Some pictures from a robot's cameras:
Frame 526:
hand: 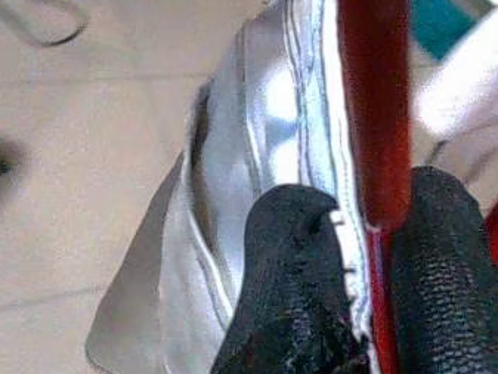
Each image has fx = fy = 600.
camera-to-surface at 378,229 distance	7 cm
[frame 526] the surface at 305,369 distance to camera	6 cm
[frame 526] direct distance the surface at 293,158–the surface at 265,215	3 cm
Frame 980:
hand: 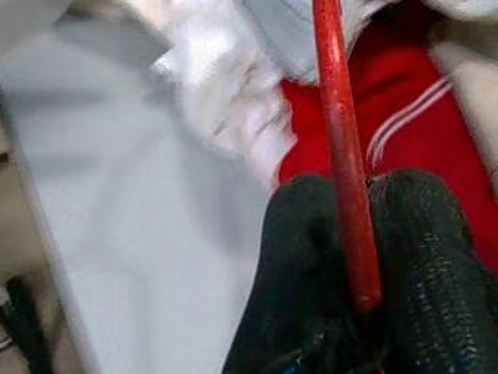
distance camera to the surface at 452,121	24 cm
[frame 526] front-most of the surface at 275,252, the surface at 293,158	The surface at 275,252
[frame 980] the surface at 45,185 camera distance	30 cm
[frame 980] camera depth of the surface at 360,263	7 cm
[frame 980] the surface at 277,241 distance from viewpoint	8 cm
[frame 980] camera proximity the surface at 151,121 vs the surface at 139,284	The surface at 139,284
